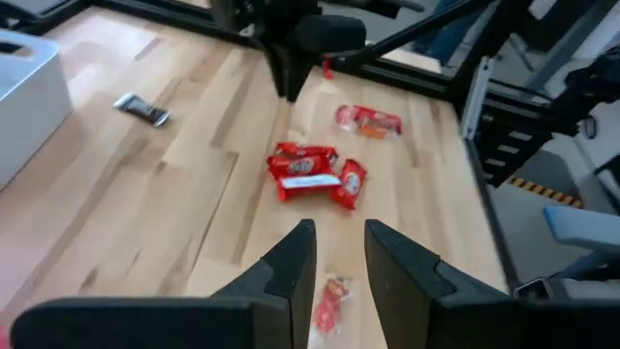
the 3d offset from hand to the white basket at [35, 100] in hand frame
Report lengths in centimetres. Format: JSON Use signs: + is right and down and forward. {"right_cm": -30.8, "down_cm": -1.9, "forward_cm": 24.3}
